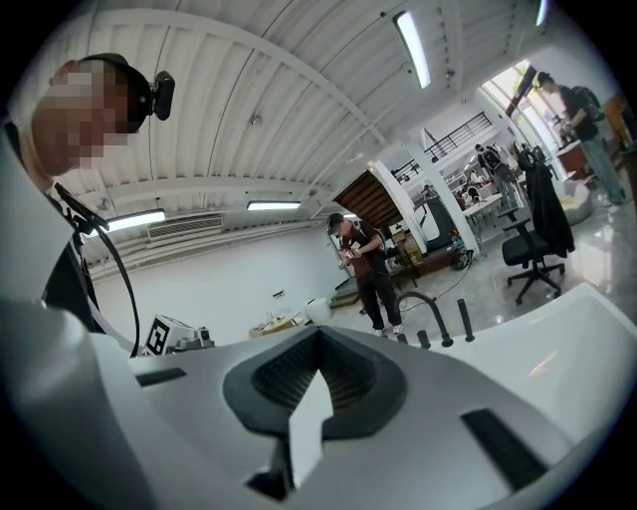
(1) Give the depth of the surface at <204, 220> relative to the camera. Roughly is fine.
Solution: 7 ft.
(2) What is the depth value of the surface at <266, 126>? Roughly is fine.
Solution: 4 ft.
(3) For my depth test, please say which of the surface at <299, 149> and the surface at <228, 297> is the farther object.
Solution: The surface at <228, 297>.
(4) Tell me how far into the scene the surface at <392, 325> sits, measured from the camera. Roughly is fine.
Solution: 5 ft.
